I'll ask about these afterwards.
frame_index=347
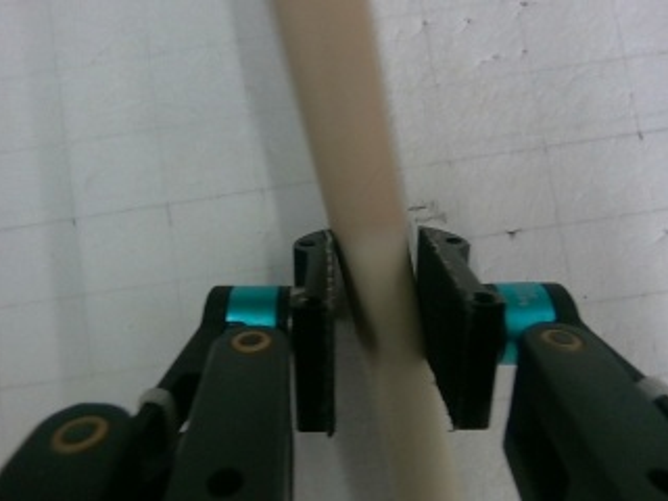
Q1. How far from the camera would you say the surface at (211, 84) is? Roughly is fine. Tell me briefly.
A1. 11 centimetres from the camera.

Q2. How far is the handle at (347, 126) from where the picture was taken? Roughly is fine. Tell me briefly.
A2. It's roughly 9 centimetres from the lens.

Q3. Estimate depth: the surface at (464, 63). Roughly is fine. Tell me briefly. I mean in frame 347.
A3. It's about 11 centimetres away.

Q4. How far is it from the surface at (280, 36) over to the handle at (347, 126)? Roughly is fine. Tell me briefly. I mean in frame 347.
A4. About 4 centimetres, straight-line.

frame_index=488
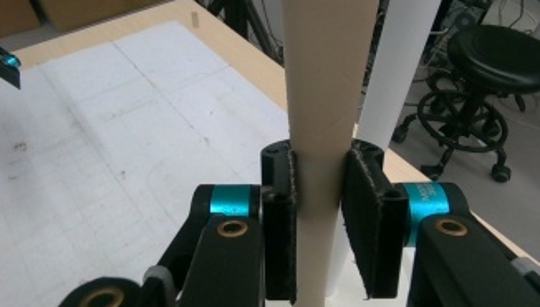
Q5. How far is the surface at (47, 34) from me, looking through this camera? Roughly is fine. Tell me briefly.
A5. Its depth is about 170 centimetres.

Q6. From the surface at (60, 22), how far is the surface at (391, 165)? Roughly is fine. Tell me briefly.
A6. roughly 176 centimetres

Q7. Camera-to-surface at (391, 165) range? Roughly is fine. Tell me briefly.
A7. Approximately 49 centimetres.

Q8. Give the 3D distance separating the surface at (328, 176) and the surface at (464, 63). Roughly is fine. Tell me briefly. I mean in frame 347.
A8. About 5 centimetres.

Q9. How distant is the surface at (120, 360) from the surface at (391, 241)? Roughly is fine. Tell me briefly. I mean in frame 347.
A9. My estimate is 7 centimetres.

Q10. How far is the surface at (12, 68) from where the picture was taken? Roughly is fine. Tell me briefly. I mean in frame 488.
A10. Maybe 40 centimetres.

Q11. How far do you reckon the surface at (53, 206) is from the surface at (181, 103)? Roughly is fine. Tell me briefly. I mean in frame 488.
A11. The distance is about 23 centimetres.

